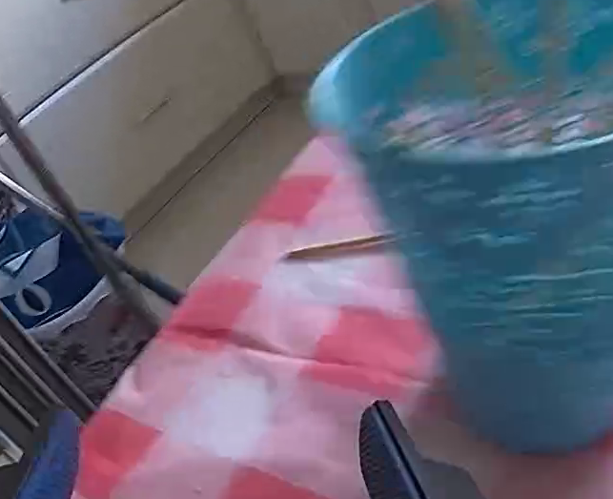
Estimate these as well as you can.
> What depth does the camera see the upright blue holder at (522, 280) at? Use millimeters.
157 millimetres
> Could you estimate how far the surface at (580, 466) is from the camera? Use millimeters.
216 millimetres
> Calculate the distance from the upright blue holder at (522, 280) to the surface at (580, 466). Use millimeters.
114 millimetres
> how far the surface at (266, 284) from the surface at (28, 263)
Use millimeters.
458 millimetres
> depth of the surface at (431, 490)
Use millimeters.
91 millimetres
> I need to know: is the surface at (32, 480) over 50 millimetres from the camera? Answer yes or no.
yes
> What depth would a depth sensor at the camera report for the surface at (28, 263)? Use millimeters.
686 millimetres
